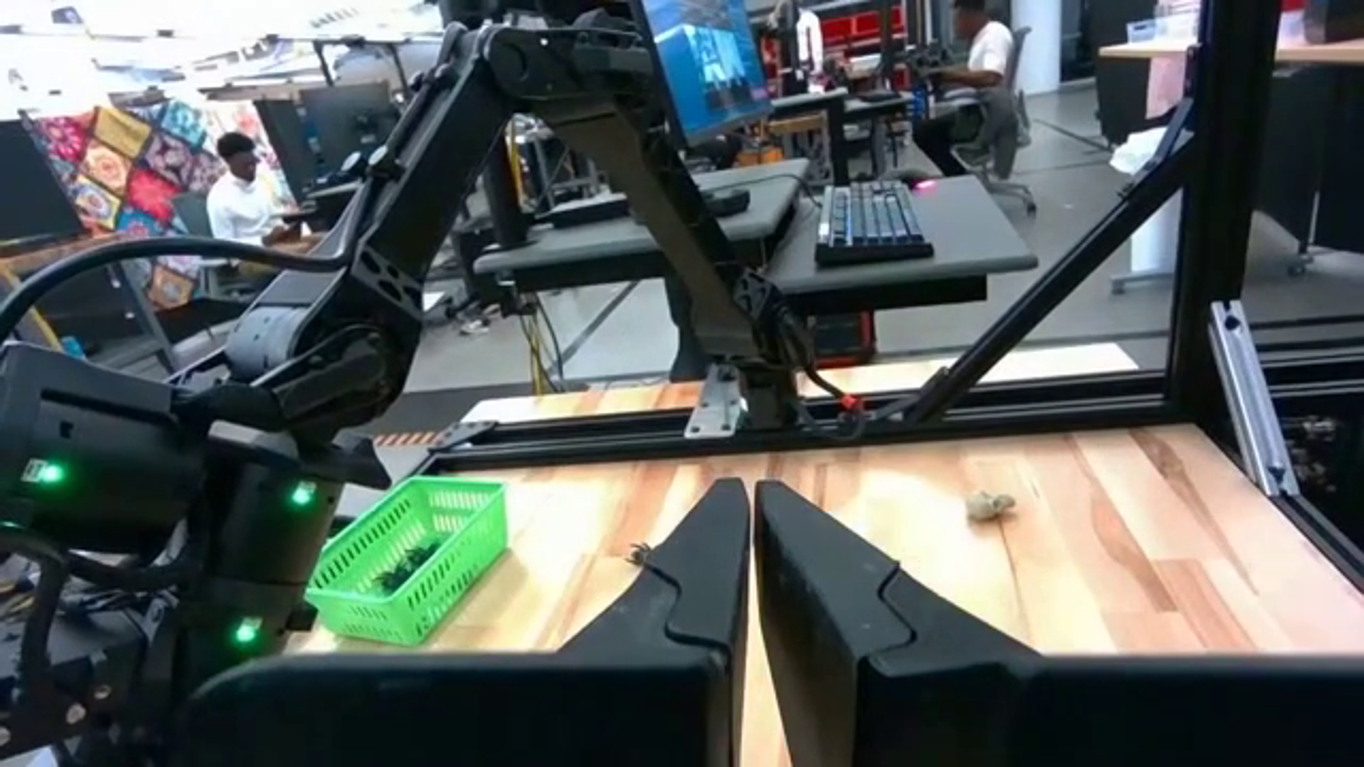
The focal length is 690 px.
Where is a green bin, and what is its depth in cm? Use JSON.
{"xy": [442, 512], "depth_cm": 62.2}
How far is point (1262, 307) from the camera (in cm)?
247.0
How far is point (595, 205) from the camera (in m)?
1.144
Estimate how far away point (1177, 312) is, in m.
0.549
